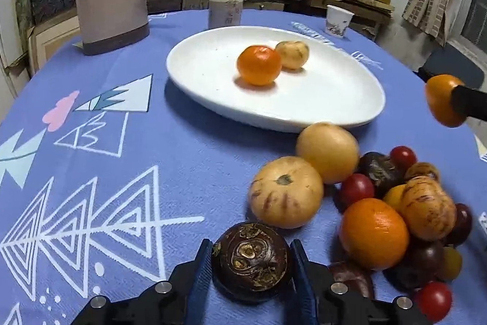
60 mm: is the dark brown fruit seen at (252, 258) wider than that?

No

What's the camera depth reading for the drink can seen at (225, 4) in mm? Digits only.

306

Out of the dark brown fruit seen at (252, 258) and the smaller orange fruit seen at (258, 62), which is closer in?

dark brown fruit

What's the 3D distance the smaller orange fruit seen at (258, 62) to the dark brown fruit seen at (252, 258) in mm? Digits only.

187

